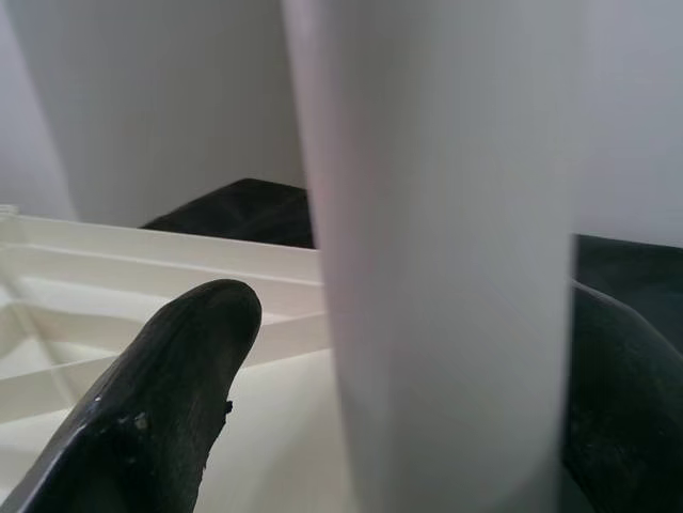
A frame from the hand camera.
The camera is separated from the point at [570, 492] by 7 centimeters.
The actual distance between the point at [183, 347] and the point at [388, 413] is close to 3 centimeters.
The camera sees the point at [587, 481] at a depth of 6 centimeters.
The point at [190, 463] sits 7 centimeters from the camera.
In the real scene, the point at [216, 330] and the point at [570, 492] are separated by 6 centimeters, point to point.
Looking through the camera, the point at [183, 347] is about 7 centimeters away.
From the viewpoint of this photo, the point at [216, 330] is 8 centimeters away.
